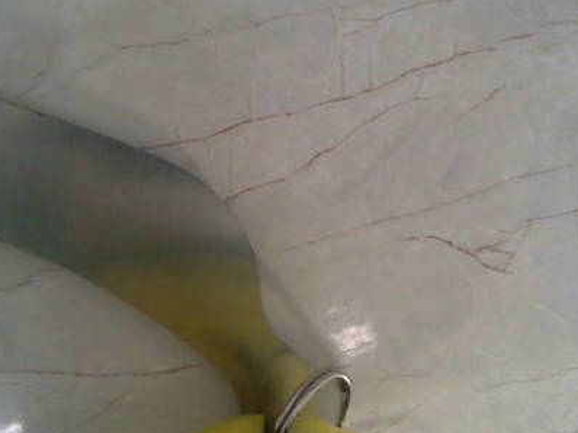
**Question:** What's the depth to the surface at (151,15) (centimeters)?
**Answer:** 8.0

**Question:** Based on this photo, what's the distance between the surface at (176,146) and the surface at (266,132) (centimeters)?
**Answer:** 1.4

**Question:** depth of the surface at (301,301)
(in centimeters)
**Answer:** 9.5

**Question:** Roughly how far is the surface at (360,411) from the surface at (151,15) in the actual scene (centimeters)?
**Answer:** 7.5

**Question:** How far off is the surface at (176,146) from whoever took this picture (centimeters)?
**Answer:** 8.5

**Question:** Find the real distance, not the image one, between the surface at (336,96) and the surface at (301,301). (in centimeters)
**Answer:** 3.4

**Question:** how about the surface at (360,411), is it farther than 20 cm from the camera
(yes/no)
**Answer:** no

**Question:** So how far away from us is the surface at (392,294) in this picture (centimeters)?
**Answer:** 9.9

